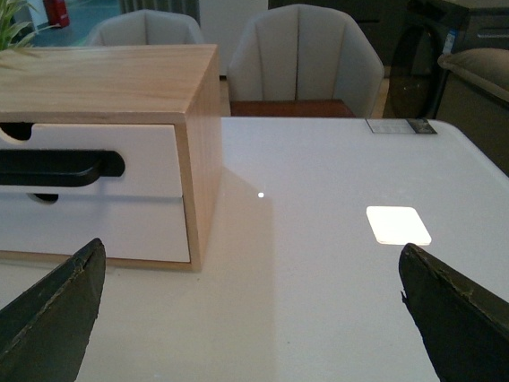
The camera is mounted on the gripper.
How far forward of the tool tip is the handle near <26, 169>, along the tool axis? 217mm ahead.
I need to center on the handle near <26, 169>. Shift left or right? Going by the photo, left.
